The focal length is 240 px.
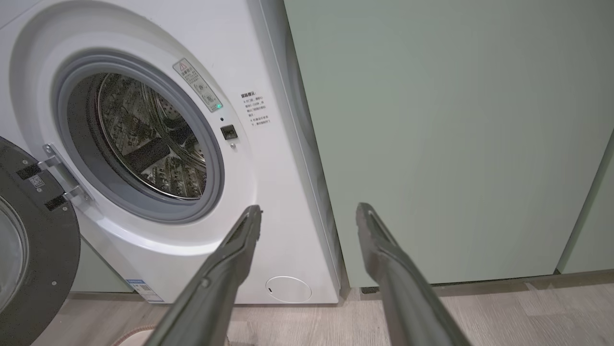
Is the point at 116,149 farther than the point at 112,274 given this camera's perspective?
No

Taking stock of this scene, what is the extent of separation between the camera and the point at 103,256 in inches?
23.65

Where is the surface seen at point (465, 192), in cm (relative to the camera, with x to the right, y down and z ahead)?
(25.7, 3.0, 37.4)

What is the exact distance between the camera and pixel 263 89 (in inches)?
12.60

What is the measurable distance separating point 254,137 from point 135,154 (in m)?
0.398

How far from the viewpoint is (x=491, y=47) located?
27.4cm

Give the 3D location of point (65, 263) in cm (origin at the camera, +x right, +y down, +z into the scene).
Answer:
(-50.6, 18.6, 46.5)

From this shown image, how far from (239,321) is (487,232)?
614mm

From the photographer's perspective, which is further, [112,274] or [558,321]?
[112,274]

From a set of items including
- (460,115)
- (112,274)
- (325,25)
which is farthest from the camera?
(112,274)

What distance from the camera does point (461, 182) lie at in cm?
36.6

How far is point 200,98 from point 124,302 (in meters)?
0.834

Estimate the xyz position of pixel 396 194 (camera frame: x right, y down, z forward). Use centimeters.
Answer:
(15.1, 3.5, 39.0)

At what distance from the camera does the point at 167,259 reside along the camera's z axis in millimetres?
560

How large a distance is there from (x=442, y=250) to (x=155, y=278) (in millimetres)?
703

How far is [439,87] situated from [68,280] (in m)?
0.777

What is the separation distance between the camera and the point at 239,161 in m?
0.407

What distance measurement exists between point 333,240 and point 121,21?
0.513m

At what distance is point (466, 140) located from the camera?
0.332 m

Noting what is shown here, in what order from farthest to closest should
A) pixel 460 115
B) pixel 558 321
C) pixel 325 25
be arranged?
pixel 558 321 > pixel 460 115 > pixel 325 25

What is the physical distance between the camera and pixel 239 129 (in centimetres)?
37.3

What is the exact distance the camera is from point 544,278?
0.511 m
